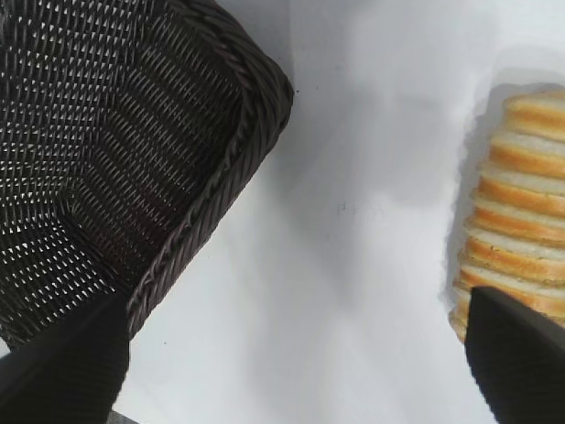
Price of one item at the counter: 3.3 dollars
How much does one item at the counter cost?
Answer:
One item costs 3.3 dollars.
Estimate how far from the lens the long bread at (529, 209) is. Measure in centimetres. Format: JSON
Answer:
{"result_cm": 26.4}
Compared with the spot at pixel (440, 285), is the spot at pixel (525, 363) closer to the camera? Format: JSON
Answer:
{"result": true}
the depth at the spot at pixel (515, 150)? Measure in centimetres. Format: JSON
Answer:
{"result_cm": 26.8}
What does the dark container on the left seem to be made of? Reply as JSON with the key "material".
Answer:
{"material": "woven wicker or plastic strands"}
what is distance between the spot at pixel (515, 150) and the spot at pixel (389, 70)
Measure in centimetres. Format: JSON
Answer:
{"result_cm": 10.5}
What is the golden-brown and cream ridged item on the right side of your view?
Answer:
It looks like a piece of bread.
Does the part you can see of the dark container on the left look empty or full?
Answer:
The part of the container in view looks empty.
